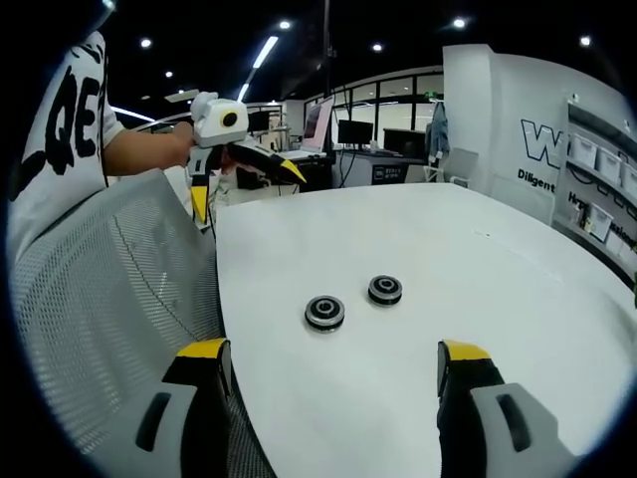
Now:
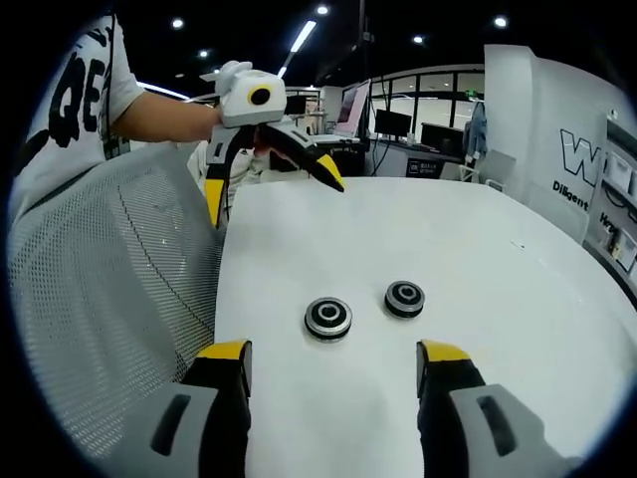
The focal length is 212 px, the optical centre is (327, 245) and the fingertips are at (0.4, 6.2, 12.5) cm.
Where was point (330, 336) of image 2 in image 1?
[328, 326]
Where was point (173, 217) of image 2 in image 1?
[166, 242]
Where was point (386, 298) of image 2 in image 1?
[369, 290]
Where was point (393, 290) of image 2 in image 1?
[374, 283]
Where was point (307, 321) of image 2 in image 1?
[307, 315]
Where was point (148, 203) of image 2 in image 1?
[143, 230]
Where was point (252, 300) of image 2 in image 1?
[253, 306]
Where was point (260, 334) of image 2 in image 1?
[266, 332]
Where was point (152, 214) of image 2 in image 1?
[147, 240]
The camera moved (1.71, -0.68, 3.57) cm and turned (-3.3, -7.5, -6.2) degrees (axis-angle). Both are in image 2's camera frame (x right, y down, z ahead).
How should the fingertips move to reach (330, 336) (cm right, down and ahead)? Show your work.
In image 1: (328, 326)
Lens distortion: small
Without the rotation = (328, 326) rotated by (3.3, 7.5, 6.2) degrees = (348, 314)
Parallax in y = 314 - 336 = -22 px
Pixels from centre = 314 - 245 = 69 px
Depth = (focal length * move down - pixels from centre * move ahead) / parallax = (212 * (-0.68) - 69 * 3.57) / (-22) = (-144.16 - 246.33) / (-22) = -390.49 / (-22) = 17.7 cm
Right of the camera ≈ 0.2 cm
Down from the camera ≈ 8.1 cm
From the fingertips = (right, down, depth) - fingertips = (0.2, 8.1, 17.7) - (0.4, 6.2, 12.5) = (-0.2, 1.9, 5.2) cm
Between the fingers? no
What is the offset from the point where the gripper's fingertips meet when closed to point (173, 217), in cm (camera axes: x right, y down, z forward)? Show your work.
In image 1: (166, 242)
Lens distortion: large, but it mostly cancels out here
Without the rotation = (166, 242) rotated by (3.3, 7.5, 6.2) degrees = (207, 216)
Parallax in x = 207 - 173 = 34 px
Pixels from centre = 207 - 327 = -120 px
Depth = (focal length * move right - pixels from centre * move ahead) / parallax = (212 * 1.71 - (-120) * 3.57) / 34 = (362.52 - (-428.4)) / 34 = 790.92 / 34 = 23.3 cm
Right of the camera ≈ -21.2 cm
Down from the camera ≈ -3.8 cm
From the fingertips = (right, down, depth) - fingertips = (-21.2, -3.8, 23.3) - (0.4, 6.2, 12.5) = (-21.6, -10.0, 10.8) cm
Between the fingers? no
